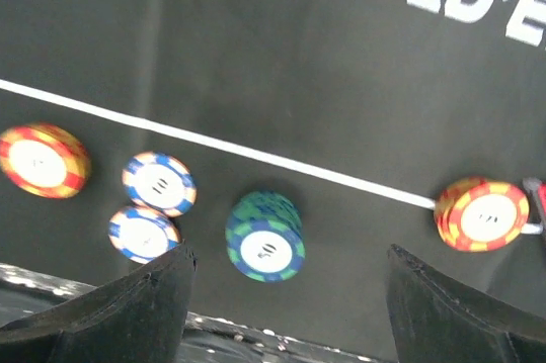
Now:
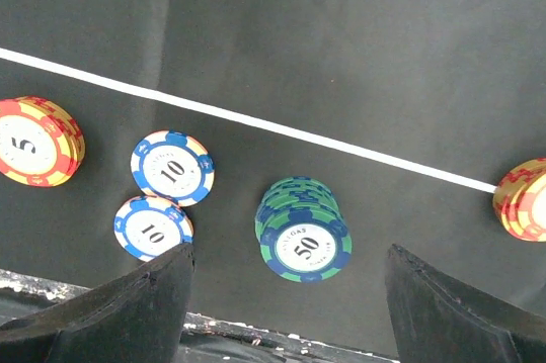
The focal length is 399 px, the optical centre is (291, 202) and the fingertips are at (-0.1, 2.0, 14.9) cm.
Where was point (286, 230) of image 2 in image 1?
[249, 237]
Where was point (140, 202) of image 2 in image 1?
[131, 211]
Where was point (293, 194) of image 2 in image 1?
[257, 207]
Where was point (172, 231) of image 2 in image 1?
[160, 236]
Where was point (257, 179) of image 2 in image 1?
[229, 194]
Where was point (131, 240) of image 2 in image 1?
[124, 243]
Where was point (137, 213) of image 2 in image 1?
[129, 220]
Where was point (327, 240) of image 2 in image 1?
[284, 246]
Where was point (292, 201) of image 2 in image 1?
[255, 213]
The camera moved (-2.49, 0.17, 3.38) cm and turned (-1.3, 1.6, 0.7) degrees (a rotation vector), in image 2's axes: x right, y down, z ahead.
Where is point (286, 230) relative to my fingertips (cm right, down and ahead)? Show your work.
Match in image 1: (249, 237)
Lens distortion: small
With the camera's turn undone = (249, 237) rotated by (1.3, -1.6, -0.7) degrees = (238, 229)
Disparity in x = 238 − 286 = -48 px
Pixels from centre = 238 − 291 = -53 px
Depth = (focal length × move right − pixels from centre × move ahead) / disparity = (399 × (-2.49) − (-53) × 3.38) / (-48) = (-993.51 − (-179.14)) / (-48) = -814.37 / (-48) = 17.0 cm
Right of the camera = (x − centre x) × depth / focal length = (286 − 291) × 17.0 / 399 = -0.2 cm
Down from the camera = (y − centre y) × depth / focal length = (230 − 202) × 17.0 / 399 = 1.2 cm
Offset = (right, down, depth) − fingertips = (-0.2, 1.2, 17.0) − (-0.1, 2.0, 14.9) = (-0.1, -0.8, 2.1) cm
Between the fingers? no
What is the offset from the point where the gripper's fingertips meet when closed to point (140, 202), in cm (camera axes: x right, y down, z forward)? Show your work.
Match in image 1: (131, 211)
Lens distortion: small
With the camera's turn undone = (131, 211) rotated by (1.3, -1.6, -0.7) degrees = (118, 204)
Disparity in x = 118 − 140 = -22 px
Pixels from centre = 118 − 291 = -173 px
Depth = (focal length × move right − pixels from centre × move ahead) / disparity = (399 × (-2.49) − (-173) × 3.38) / (-22) = (-993.51 − (-584.74)) / (-22) = -408.77 / (-22) = 18.6 cm
Right of the camera = (x − centre x) × depth / focal length = (140 − 291) × 18.6 / 399 = -7.0 cm
Down from the camera = (y − centre y) × depth / focal length = (202 − 202) × 18.6 / 399 = 0.0 cm
Offset = (right, down, depth) − fingertips = (-7.0, 0.0, 18.6) − (-0.1, 2.0, 14.9) = (-6.9, -2.0, 3.7) cm
Between the fingers? no
